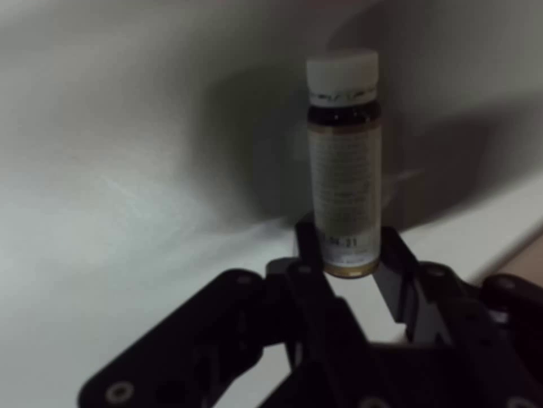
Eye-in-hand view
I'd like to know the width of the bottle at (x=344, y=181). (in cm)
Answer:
Somewhere near 2.4 centimeters.
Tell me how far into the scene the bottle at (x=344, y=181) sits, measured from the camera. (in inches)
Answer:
5.3 inches, roughly.
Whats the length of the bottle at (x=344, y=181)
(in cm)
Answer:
Maybe 7.7 centimeters.
